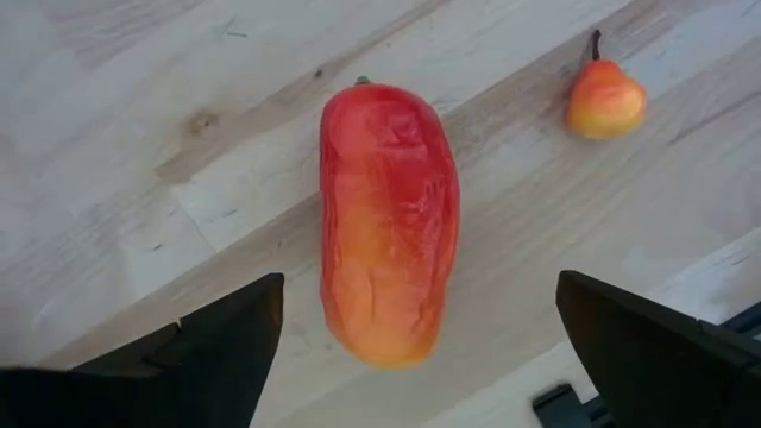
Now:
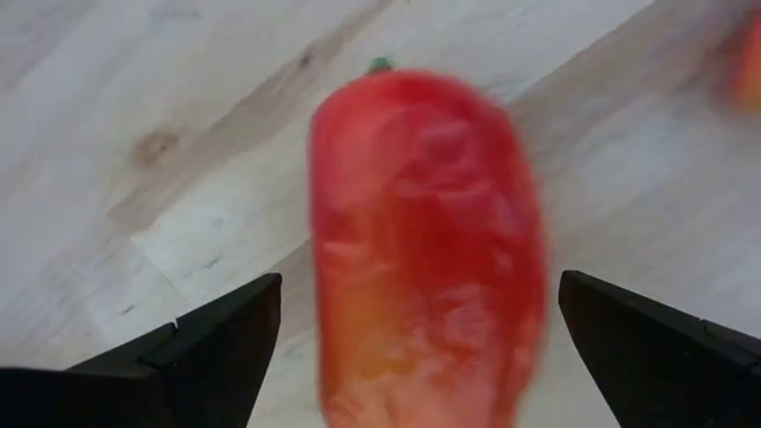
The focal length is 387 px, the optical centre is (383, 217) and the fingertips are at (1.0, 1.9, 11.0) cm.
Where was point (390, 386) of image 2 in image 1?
[371, 264]
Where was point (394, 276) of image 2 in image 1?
[376, 194]
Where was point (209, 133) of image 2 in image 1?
[243, 116]
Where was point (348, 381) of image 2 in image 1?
[345, 260]
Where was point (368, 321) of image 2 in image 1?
[360, 222]
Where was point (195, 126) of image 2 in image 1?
[233, 110]
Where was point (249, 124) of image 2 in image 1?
[273, 112]
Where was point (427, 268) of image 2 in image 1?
[395, 190]
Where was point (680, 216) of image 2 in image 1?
[543, 193]
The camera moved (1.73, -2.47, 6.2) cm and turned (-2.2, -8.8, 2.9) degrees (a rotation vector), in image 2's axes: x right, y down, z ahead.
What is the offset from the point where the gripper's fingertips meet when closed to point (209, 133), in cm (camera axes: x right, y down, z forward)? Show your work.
Same point in image 1: (243, 116)
Lens distortion: small
Corrected for the turn = (243, 116) rotated by (2.2, 8.8, -2.9) degrees = (301, 110)
Disparity in x = 301 - 209 = 92 px
Pixels from centre = 301 - 383 = -82 px
Depth = (focal length × move right - pixels from centre × move ahead) / disparity = (387 × 1.73 - (-82) × 6.2) / 92 = (669.51 - (-508.4)) / 92 = 1177.91 / 92 = 12.8 cm
Right of the camera = (x - centre x) × depth / focal length = (209 - 383) × 12.8 / 387 = -5.8 cm
Down from the camera = (y - centre y) × depth / focal length = (133 - 217) × 12.8 / 387 = -2.8 cm
Offset = (right, down, depth) - fingertips = (-5.8, -2.8, 12.8) - (1.0, 1.9, 11.0) = (-6.8, -4.7, 1.8) cm
Between the fingers? no
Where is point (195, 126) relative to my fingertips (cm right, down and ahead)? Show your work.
Same point in image 1: (233, 110)
Lens distortion: small
Corrected for the turn = (233, 110) rotated by (2.2, 8.8, -2.9) degrees = (291, 105)
Disparity in x = 291 - 195 = 96 px
Pixels from centre = 291 - 383 = -92 px
Depth = (focal length × move right - pixels from centre × move ahead) / disparity = (387 × 1.73 - (-92) × 6.2) / 96 = (669.51 - (-570.4)) / 96 = 1239.91 / 96 = 12.9 cm
Right of the camera = (x - centre x) × depth / focal length = (195 - 383) × 12.9 / 387 = -6.3 cm
Down from the camera = (y - centre y) × depth / focal length = (126 - 217) × 12.9 / 387 = -3.0 cm
Offset = (right, down, depth) - fingertips = (-6.3, -3.0, 12.9) - (1.0, 1.9, 11.0) = (-7.3, -4.9, 1.9) cm
Between the fingers? no
